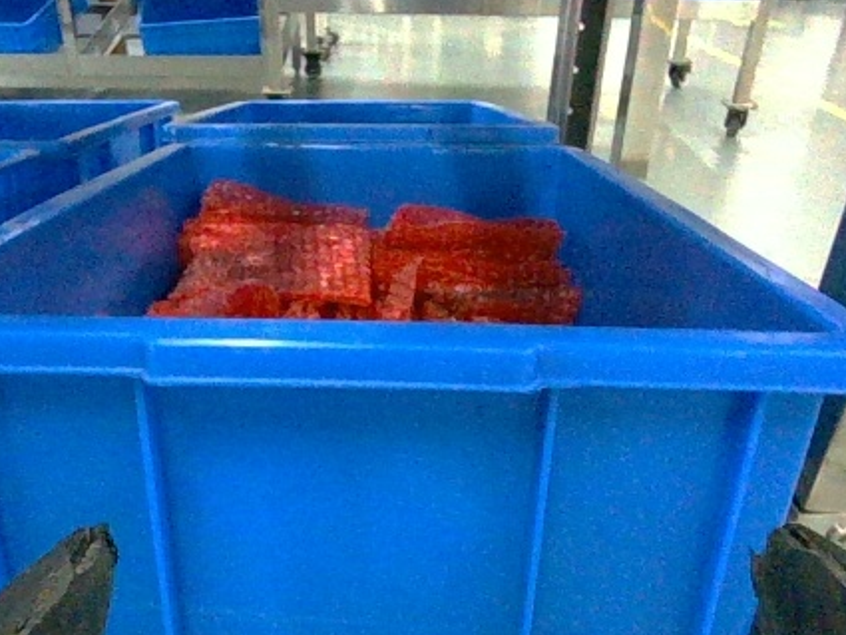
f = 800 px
measured fingertip distance to the blue bin at pixel (359, 514) - 7.1 inches.
